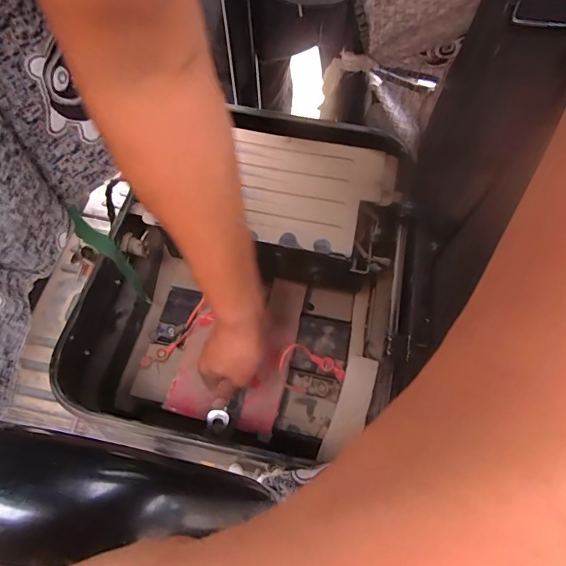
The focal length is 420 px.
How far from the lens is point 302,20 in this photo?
515mm

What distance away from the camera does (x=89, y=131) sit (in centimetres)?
38.3

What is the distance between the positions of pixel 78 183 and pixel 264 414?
1.056 ft

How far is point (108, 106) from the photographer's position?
0.860 feet

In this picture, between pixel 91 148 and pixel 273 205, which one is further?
pixel 273 205

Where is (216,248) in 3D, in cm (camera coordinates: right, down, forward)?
(-5.5, -2.9, 35.0)

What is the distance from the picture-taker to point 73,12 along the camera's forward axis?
22.5 cm

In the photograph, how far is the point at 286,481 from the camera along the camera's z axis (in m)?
0.28

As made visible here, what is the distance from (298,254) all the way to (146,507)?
365mm

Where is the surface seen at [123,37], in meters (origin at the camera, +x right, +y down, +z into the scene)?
(-0.089, -0.137, 0.236)

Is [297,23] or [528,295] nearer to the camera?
[528,295]

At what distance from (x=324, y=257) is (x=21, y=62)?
0.32 m

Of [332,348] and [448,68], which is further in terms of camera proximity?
[332,348]

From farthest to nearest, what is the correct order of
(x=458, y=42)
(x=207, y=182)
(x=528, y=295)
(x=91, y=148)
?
(x=458, y=42)
(x=91, y=148)
(x=207, y=182)
(x=528, y=295)

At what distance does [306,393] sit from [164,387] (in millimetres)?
178

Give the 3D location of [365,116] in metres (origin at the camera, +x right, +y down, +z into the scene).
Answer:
(0.109, -0.221, 0.562)

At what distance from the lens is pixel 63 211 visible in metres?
0.37

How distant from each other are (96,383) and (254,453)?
24.2 centimetres

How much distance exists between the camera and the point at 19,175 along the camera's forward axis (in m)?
0.32

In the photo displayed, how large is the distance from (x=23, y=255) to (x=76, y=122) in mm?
127

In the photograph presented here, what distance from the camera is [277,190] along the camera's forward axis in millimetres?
505

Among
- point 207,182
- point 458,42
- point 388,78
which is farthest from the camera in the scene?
point 388,78

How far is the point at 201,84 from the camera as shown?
291 mm
